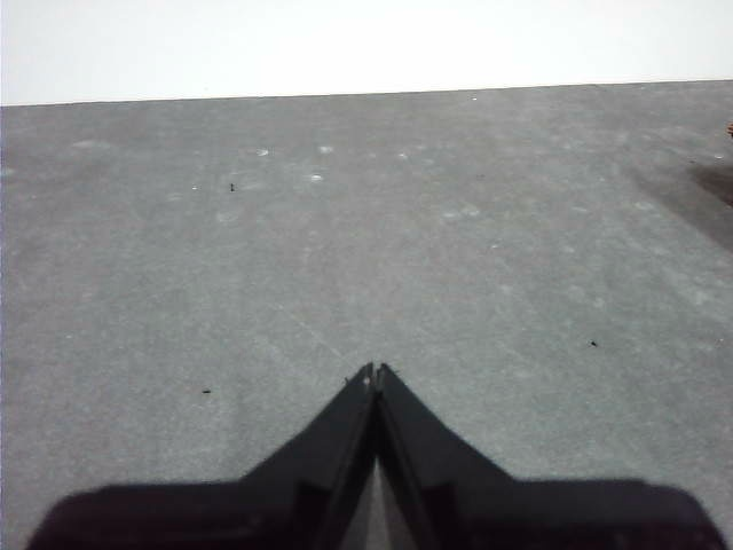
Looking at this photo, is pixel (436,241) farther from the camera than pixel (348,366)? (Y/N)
Y
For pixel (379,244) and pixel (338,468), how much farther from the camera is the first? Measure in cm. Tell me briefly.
Seen from the camera, pixel (379,244) lies further off than pixel (338,468) by about 31.1 cm.
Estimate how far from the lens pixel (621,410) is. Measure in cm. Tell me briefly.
In this image, the depth of pixel (621,410) is roughly 26.5 cm.
